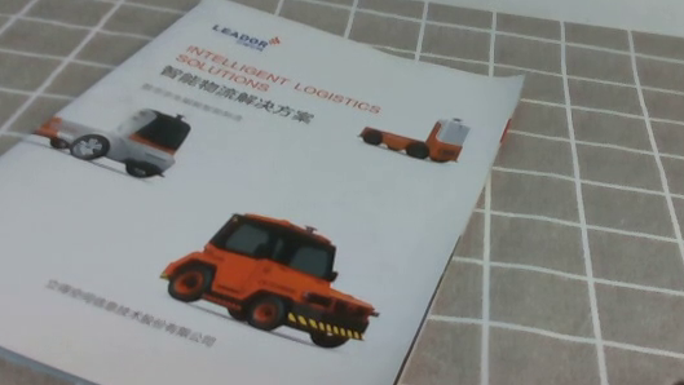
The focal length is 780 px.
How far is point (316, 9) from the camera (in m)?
0.537
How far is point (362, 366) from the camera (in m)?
0.305
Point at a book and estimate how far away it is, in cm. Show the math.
Location: (247, 206)
Endpoints: (27, 134), (441, 279)
Size in the image = √((441 - 27)² + (279 - 134)²) = 439 px
Physical size ≈ 21.4 cm
Distance = focal length × physical size / size in the image = 780 × 21.4 / 439 = 38.0 cm
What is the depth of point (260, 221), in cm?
36.2
